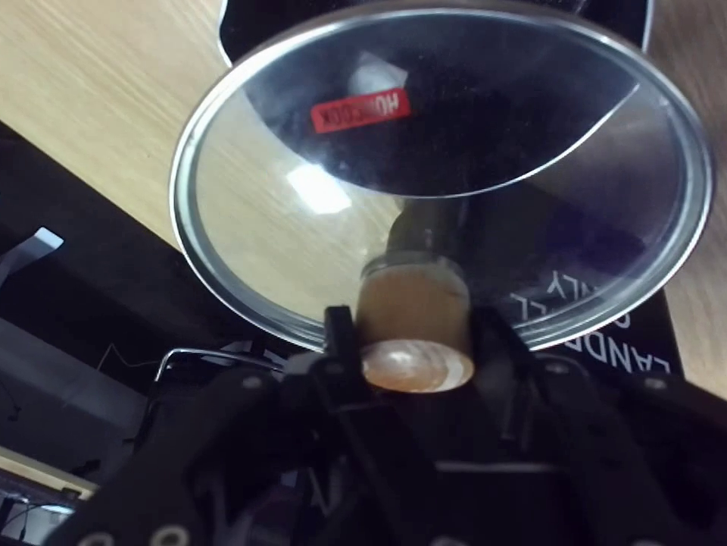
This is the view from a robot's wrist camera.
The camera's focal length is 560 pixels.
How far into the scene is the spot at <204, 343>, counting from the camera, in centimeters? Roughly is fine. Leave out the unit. 242
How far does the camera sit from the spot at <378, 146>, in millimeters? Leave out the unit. 158
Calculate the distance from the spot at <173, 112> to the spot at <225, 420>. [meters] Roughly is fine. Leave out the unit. 0.33
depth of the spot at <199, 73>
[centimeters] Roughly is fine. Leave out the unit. 35
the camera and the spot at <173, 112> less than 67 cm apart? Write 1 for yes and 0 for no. 1
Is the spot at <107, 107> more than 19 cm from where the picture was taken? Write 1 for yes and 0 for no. 1
